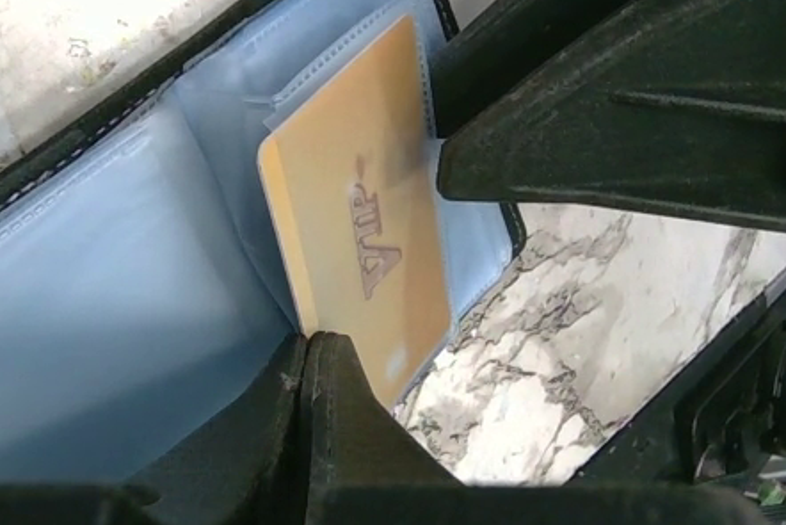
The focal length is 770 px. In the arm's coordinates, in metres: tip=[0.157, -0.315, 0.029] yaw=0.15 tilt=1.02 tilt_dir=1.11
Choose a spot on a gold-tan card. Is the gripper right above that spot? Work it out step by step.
Gold-tan card: pixel (344, 164)
Spot straight below the gripper: (245, 332)
Offset right in the picture ~ 0.001 m
Offset up in the picture ~ 0.035 m
Picture right, in the arm's axes = (cos(yaw), sin(yaw)) = (cos(0.15), sin(0.15)) = (0.989, 0.149)
Picture up, in the arm's axes = (-sin(yaw), cos(yaw)) = (-0.149, 0.989)
Move = offset right * picture right + offset up * picture up = 0.001 * (0.989, 0.149) + 0.035 * (-0.149, 0.989) = (-0.004, 0.035) m
Target = tip + move = (0.157, -0.315) + (-0.004, 0.035) = (0.153, -0.280) m
Distance to move = sqrt((-0.004)**2 + 0.035**2) = 0.035 m
Lined up (within 0.02 m)? 0.035 >= 0.02, so no
